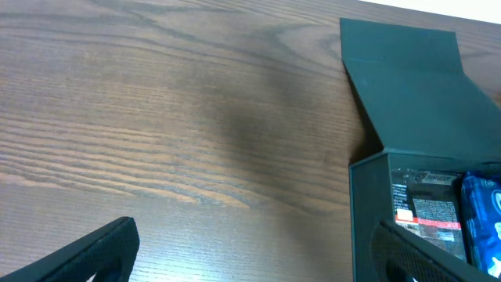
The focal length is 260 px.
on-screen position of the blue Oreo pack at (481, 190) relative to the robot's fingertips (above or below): above
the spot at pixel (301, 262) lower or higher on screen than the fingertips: lower
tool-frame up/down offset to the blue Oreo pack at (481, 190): 115 mm down
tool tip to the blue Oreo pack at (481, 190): 347 mm
